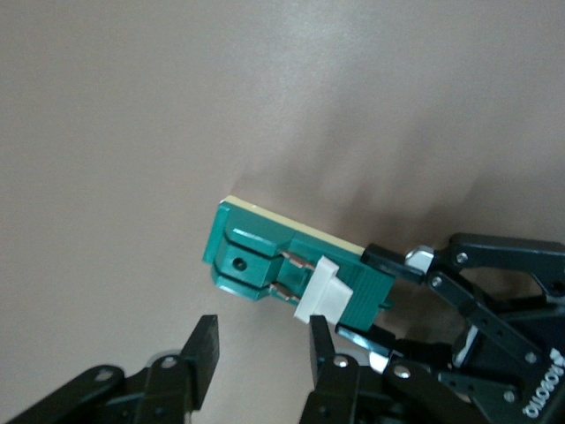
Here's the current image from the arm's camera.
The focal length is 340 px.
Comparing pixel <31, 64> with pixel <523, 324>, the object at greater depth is pixel <31, 64>.
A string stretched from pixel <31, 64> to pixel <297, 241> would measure 0.22 m.
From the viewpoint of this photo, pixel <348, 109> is 0.21 m away.
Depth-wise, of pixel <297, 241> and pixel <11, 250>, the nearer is pixel <297, 241>.
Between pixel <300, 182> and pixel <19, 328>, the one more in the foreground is pixel <300, 182>.
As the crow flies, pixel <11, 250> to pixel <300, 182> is 0.25 m.
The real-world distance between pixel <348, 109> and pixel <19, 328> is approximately 0.33 m.
